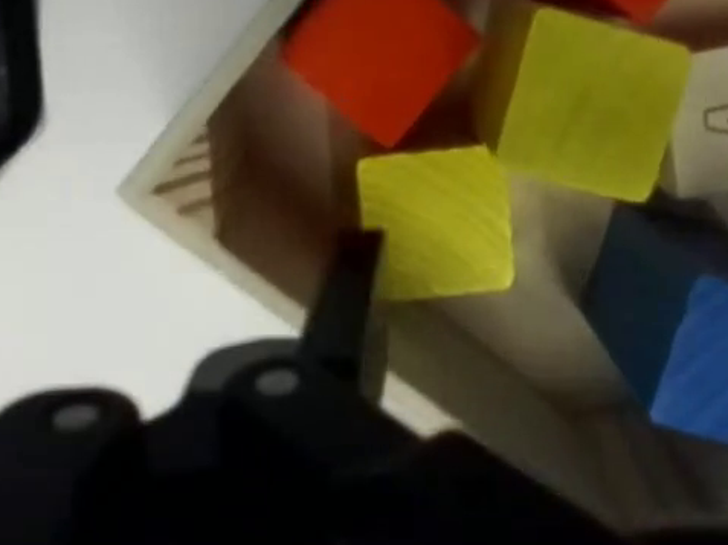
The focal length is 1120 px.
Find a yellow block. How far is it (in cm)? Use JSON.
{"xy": [432, 190], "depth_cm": 21.5}
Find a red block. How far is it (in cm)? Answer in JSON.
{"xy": [377, 49], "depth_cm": 21.8}
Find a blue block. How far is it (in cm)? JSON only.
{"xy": [716, 342], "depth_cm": 20.4}
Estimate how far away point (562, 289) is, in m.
0.26
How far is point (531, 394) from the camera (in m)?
0.26
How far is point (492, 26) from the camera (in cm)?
23.8
